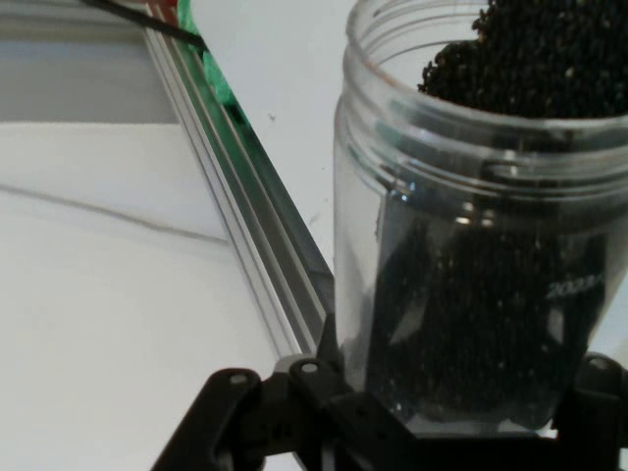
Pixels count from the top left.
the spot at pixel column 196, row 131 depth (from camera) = 33 inches
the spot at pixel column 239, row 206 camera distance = 29 inches
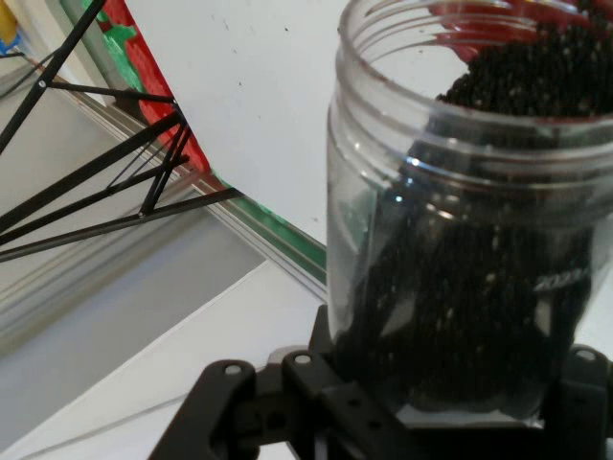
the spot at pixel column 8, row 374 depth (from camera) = 36 inches
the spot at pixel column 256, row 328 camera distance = 33 inches
